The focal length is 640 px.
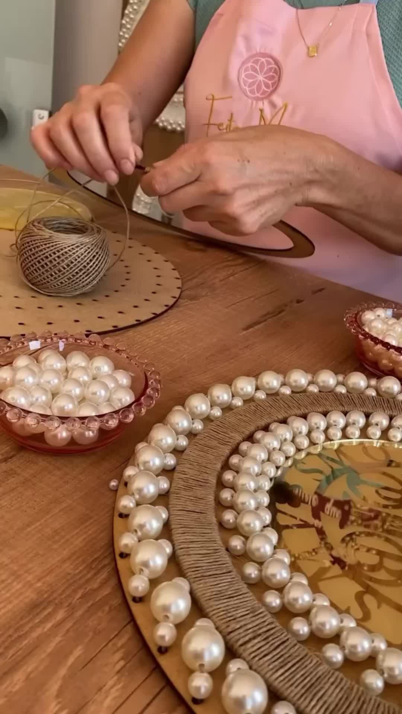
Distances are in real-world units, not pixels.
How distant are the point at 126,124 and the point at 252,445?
1.08 ft

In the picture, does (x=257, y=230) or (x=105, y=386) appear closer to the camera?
(x=105, y=386)

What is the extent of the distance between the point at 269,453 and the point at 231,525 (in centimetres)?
7

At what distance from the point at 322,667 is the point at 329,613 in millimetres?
24

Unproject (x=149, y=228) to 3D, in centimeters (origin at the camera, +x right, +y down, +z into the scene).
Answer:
(-6, -15, 76)

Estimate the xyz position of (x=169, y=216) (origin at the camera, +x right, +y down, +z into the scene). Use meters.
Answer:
(-0.05, -0.24, 1.07)

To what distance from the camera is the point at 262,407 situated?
42 centimetres

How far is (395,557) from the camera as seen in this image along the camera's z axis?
319 millimetres

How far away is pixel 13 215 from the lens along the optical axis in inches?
26.5

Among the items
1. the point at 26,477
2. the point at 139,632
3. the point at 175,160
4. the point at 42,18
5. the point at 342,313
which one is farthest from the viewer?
the point at 42,18

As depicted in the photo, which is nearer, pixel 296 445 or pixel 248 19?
pixel 296 445

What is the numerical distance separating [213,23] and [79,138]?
0.31 m

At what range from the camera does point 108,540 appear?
311 mm

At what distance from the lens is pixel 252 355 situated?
0.50 m

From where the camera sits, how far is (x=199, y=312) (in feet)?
1.86

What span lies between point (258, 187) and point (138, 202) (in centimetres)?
74

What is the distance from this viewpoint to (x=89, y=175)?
583 millimetres

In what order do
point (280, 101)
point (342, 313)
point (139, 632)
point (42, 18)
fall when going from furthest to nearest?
point (42, 18), point (280, 101), point (342, 313), point (139, 632)

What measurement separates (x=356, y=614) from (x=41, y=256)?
367mm

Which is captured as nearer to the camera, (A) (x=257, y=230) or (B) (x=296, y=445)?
(B) (x=296, y=445)

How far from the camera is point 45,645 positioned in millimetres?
254

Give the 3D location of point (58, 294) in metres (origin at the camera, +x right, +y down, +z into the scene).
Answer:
(-0.12, -0.05, 0.55)

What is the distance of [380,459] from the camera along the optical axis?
0.39m
